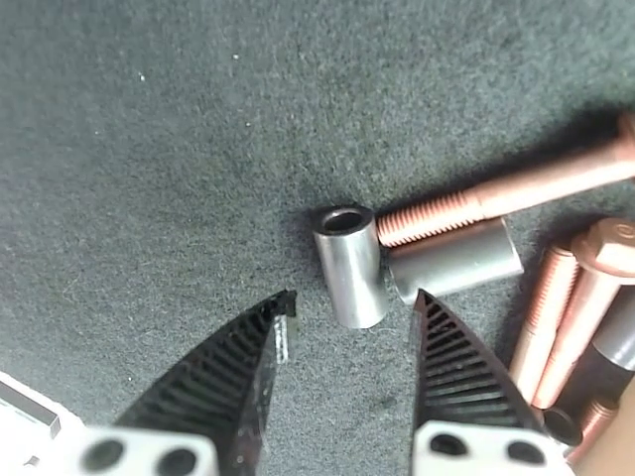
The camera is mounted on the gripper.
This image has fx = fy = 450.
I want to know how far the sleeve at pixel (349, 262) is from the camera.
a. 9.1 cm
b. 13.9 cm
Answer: b
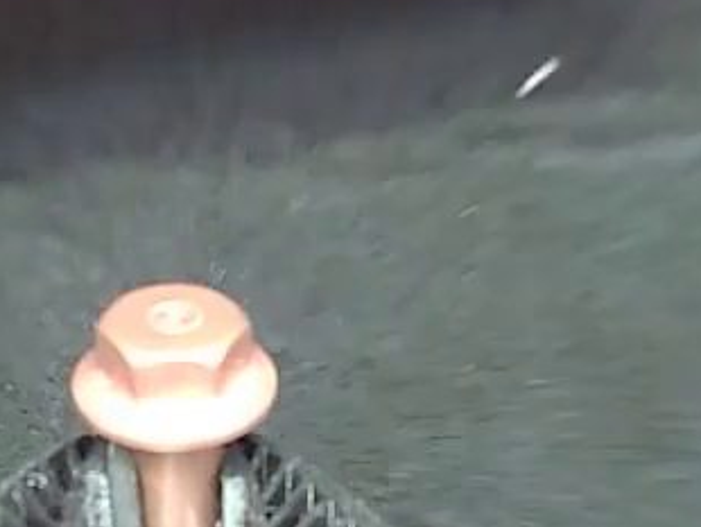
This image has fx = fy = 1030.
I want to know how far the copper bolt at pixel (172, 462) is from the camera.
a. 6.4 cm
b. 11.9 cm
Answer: b
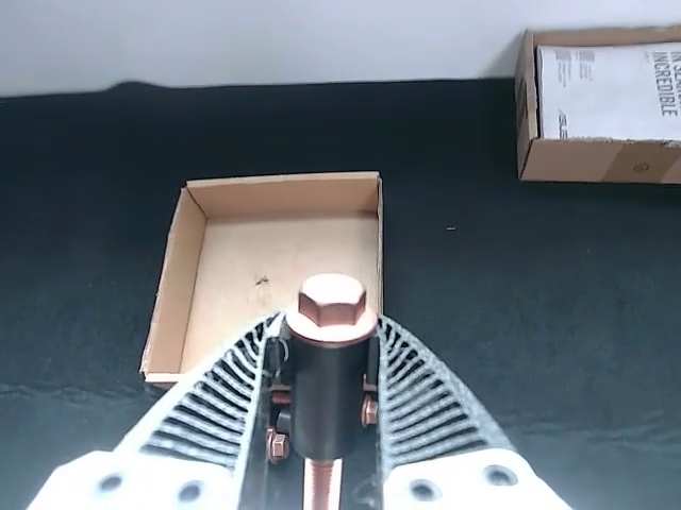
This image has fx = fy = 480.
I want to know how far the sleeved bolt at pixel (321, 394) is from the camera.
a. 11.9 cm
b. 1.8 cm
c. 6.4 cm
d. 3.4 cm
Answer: a
